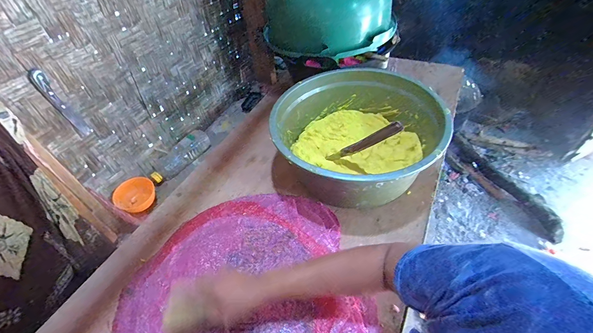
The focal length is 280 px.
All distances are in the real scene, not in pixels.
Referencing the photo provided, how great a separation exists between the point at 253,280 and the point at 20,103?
1.977 feet

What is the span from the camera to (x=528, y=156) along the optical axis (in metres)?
2.002

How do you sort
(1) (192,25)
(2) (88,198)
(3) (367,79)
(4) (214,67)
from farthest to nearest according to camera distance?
1. (4) (214,67)
2. (1) (192,25)
3. (3) (367,79)
4. (2) (88,198)

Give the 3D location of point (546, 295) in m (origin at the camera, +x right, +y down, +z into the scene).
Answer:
(0.189, 0.097, 0.212)

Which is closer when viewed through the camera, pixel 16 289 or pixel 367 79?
pixel 16 289

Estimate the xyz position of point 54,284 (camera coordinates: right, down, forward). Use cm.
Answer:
(-52.3, 25.5, 60.7)

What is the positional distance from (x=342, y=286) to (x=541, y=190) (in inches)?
82.26

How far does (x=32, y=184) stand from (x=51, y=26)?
331mm

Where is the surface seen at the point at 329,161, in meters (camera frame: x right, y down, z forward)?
(0.088, -0.013, 0.740)

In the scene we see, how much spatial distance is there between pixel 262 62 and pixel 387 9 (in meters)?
0.562

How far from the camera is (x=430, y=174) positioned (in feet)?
2.482

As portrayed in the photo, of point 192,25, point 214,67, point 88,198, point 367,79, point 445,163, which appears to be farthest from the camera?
point 445,163

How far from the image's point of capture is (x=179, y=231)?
681 mm

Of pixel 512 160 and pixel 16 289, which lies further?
pixel 512 160

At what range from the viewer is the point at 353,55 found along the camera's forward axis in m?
0.889

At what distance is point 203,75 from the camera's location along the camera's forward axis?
100.9 cm

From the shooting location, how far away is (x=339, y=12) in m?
0.826

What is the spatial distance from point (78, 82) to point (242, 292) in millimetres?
622

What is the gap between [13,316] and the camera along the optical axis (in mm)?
559

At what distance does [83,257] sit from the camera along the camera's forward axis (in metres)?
0.641

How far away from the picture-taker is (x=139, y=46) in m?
0.769

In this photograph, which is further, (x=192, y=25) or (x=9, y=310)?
(x=192, y=25)

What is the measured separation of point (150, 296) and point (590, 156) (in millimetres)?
2763
